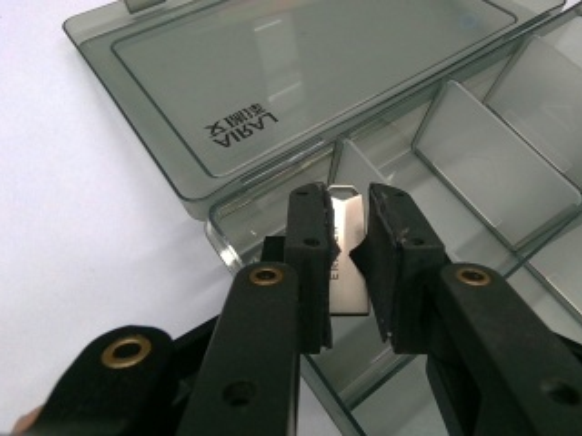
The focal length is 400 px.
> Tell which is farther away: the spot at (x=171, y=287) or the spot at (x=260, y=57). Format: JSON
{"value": "spot at (x=260, y=57)"}
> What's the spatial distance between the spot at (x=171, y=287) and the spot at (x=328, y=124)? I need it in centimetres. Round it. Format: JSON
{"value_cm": 10}
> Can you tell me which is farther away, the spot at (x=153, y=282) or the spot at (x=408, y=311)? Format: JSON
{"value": "spot at (x=153, y=282)"}
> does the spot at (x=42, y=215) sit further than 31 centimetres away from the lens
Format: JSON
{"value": false}
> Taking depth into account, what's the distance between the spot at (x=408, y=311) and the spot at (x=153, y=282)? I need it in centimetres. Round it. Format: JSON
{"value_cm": 11}
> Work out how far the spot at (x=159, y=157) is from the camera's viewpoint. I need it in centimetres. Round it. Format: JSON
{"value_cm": 17}
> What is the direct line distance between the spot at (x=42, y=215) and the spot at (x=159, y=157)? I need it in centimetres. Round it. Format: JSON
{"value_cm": 5}
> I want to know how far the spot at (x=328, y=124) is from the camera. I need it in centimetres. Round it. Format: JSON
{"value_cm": 18}
